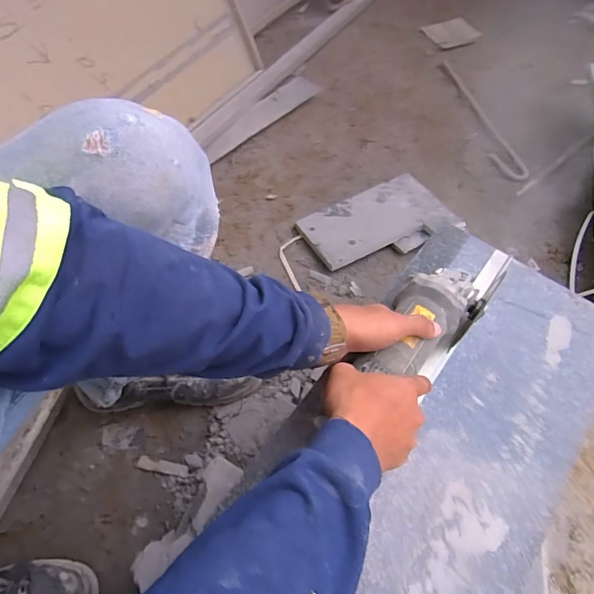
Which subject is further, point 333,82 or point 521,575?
point 333,82

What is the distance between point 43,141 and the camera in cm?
27.3

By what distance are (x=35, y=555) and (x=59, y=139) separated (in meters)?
0.592

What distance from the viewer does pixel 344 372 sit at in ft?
1.209

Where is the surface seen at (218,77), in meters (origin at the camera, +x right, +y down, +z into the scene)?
(-0.193, -0.537, 1.052)

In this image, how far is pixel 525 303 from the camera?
0.557m

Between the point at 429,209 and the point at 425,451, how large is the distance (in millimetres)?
569

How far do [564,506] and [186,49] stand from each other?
1.146m

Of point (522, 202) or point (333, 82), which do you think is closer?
point (522, 202)

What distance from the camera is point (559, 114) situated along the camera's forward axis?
106.5 cm

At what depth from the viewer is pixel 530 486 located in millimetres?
442

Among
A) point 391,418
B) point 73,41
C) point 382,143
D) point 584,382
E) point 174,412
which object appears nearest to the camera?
point 391,418

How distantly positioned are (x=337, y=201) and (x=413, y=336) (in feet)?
1.818

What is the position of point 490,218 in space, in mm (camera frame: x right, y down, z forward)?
(421, -169, 937)

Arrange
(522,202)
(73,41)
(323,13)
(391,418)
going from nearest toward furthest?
(391,418)
(73,41)
(522,202)
(323,13)

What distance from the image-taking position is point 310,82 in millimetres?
1106

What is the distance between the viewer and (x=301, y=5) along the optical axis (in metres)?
1.306

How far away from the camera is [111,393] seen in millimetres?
553

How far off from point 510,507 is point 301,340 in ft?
0.955

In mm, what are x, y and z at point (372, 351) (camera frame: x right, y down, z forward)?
(73, 53, 414)

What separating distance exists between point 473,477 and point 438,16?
1356 mm

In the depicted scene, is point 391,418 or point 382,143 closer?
point 391,418

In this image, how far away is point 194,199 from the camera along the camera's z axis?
0.322m
